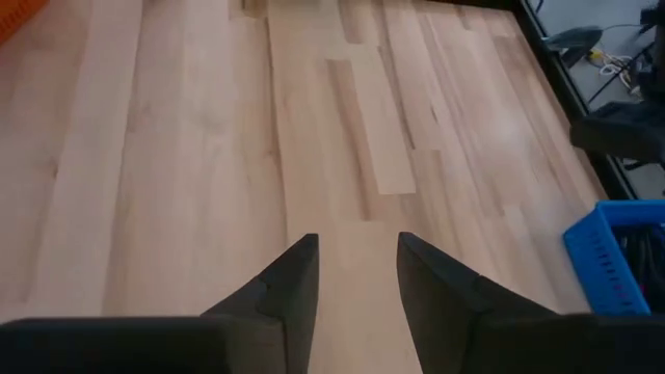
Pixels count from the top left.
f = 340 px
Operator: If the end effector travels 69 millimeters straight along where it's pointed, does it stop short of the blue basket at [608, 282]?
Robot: Yes.
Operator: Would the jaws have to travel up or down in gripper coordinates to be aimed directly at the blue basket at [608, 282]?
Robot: Down.
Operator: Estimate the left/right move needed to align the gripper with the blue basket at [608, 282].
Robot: 24.4 centimeters to the right.
